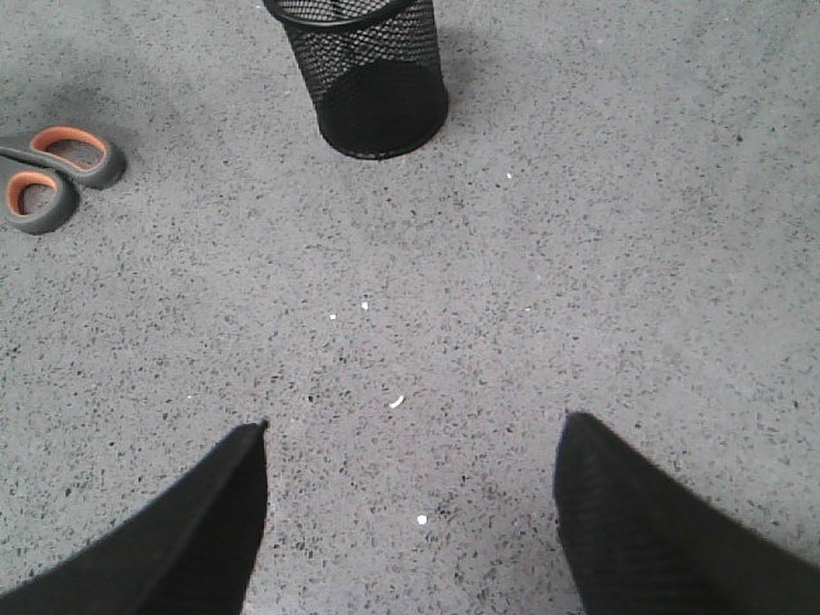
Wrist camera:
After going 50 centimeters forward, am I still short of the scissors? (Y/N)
N
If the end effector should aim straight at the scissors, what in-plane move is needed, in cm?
left 24.7, up 0.8
